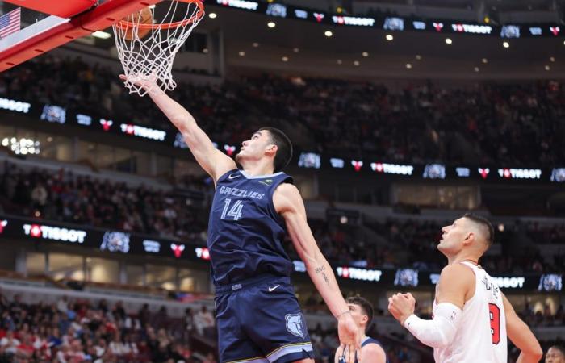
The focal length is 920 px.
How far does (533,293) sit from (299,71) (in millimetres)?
14635

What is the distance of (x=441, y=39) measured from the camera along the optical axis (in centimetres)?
4091

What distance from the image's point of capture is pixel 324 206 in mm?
36188

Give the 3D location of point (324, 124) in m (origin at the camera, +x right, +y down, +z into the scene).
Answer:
(1.77, -2.42, 39.09)

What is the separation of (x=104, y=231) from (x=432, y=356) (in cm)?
1049

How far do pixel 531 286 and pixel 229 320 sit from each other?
1186 inches

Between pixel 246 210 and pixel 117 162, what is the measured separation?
29420mm

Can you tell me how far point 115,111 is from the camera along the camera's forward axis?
33062 mm

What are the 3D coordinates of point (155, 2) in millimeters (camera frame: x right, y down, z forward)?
(-895, -1265, 6461)

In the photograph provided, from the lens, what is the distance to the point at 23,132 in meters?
31.4

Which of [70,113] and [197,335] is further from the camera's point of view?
[70,113]

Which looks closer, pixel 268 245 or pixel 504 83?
pixel 268 245

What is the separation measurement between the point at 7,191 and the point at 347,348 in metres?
23.5

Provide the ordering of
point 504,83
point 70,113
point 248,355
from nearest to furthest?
1. point 248,355
2. point 70,113
3. point 504,83

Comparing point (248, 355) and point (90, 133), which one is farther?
point (90, 133)

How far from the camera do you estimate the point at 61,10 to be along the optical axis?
693cm

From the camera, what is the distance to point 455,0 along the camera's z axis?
1683 inches

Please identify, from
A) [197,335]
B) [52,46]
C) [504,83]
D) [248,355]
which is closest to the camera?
[248,355]

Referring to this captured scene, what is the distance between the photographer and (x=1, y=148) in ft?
93.3

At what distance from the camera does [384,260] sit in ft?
111

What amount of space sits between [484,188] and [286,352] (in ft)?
123

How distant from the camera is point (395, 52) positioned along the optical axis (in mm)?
42438

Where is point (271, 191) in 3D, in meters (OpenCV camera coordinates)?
(-0.06, 0.06, 5.21)
